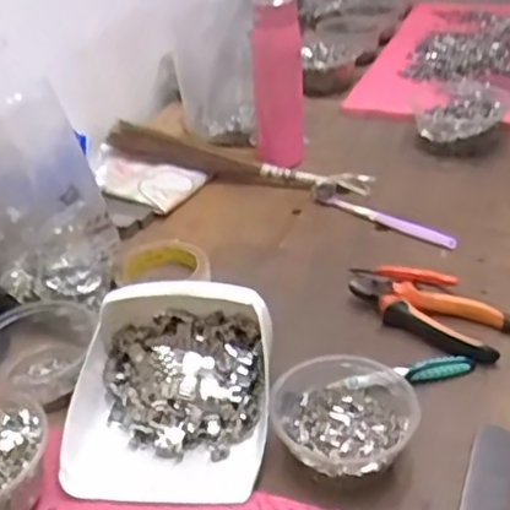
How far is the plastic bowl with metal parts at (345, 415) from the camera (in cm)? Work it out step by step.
Edge pixels: (269, 415), (420, 415)
Physical size ≈ 11.5 cm
Size in pixels = 420 - 269 = 151 px
Focal length ≈ 730 px
Depth = focal length * physical size / size in pixels = 730 * 11.5 / 151 = 55.6 cm
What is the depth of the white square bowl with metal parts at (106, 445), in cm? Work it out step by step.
Edge pixels: (166, 280), (165, 503)
Physical size ≈ 17.5 cm
Size in pixels = sqrt((166 - 165)^2 + (503 - 280)^2) = 223 px
Depth = focal length * physical size / size in pixels = 730 * 17.5 / 223 = 57.3 cm
